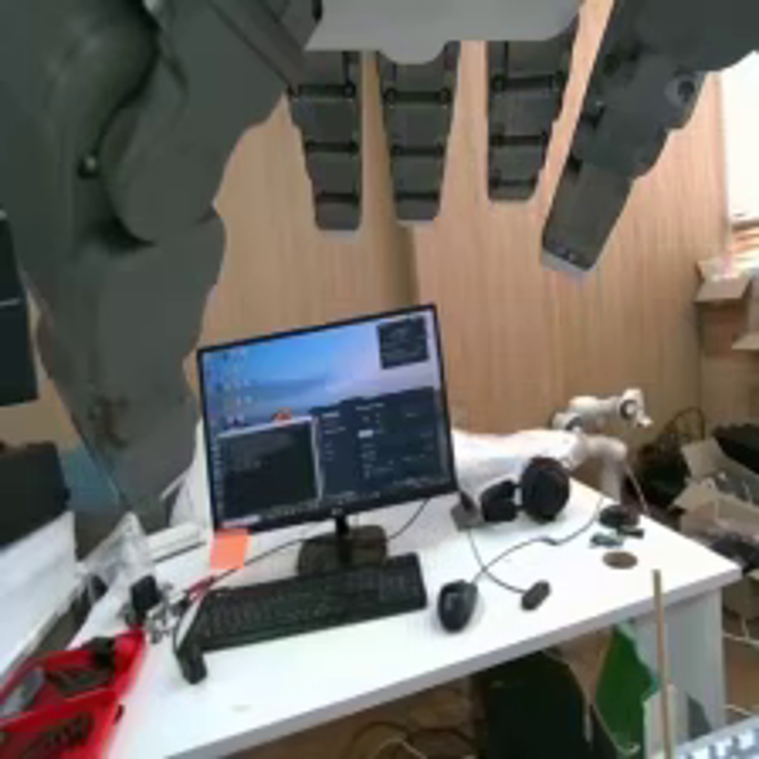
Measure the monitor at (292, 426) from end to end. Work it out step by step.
Physical size ≈ 52.9 cm
Endpoints: (208, 441), (445, 401)
Apparent size = √((445 - 208)² + (441 - 401)²) = 240 px
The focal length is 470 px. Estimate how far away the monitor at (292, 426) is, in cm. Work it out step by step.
Distance = focal length · physical size / apparent size = 470 · 52.9 / 240 = 103.6 cm
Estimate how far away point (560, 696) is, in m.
0.987
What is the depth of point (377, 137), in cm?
272.0
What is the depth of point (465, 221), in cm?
263.0
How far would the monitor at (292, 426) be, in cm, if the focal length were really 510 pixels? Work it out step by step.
Distance = focal length · physical size / apparent size = 510 · 52.9 / 240 = 112.4 cm
